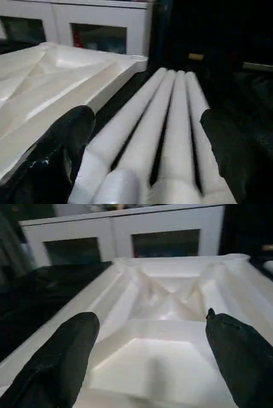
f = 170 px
Of the two, the spot at (248,186) and the spot at (81,119), which one is farther back?
Options: the spot at (248,186) | the spot at (81,119)
the spot at (81,119)
What's the distance to the spot at (131,75) from the camera position?
Options: 23.9 cm | 46.1 cm
46.1 cm
Work out how far the spot at (67,145) is from the camera's viewpoint.
Options: 7.0 cm | 11.6 cm
7.0 cm
Check whether the distance from the camera to the spot at (14,193) exceeds 2 cm.
Options: No | Yes
Yes
Please tell me the depth of the spot at (65,166) as seen from the camera.
Options: 10.4 cm | 6.9 cm
6.9 cm
For this image, determine the depth of the spot at (227,159).
Options: 7.5 cm | 4.9 cm
7.5 cm
The spot at (248,186) to the spot at (81,119), how far?
Options: 0.8 cm | 3.6 cm | 1.7 cm | 7.8 cm
7.8 cm
